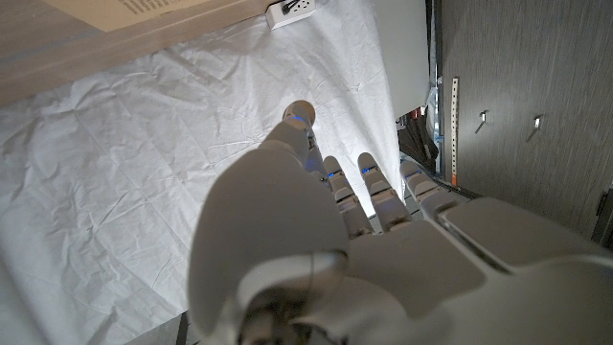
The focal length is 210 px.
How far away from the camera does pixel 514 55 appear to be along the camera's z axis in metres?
1.16

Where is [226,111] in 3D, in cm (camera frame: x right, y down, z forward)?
(-26.5, -21.5, 69.4)

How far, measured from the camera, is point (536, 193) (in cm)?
134.1

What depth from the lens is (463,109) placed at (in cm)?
155.3

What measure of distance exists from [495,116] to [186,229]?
1857 mm

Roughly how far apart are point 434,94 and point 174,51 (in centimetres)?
179.2

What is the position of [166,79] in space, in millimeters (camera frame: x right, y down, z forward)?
(-419, -283, 627)

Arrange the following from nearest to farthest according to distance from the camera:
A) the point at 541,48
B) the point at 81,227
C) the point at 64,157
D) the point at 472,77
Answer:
the point at 64,157 < the point at 81,227 < the point at 541,48 < the point at 472,77

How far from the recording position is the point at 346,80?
31.07 inches

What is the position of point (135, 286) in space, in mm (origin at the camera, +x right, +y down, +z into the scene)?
(-660, 362, 813)

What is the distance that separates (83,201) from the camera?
66.1 cm

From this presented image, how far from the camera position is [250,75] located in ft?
2.23

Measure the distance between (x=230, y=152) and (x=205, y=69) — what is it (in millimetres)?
244

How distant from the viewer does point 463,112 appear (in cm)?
156.1

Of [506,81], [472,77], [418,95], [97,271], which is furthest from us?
[418,95]

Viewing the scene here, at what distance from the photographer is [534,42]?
107.3 centimetres

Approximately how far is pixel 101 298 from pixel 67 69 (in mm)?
742

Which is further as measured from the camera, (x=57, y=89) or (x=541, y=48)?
(x=541, y=48)

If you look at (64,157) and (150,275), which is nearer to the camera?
(64,157)

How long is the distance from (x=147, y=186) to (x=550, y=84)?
186.9cm

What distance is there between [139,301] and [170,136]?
63.9 centimetres

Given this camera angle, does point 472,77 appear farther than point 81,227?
Yes

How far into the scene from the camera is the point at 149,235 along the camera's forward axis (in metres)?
0.76
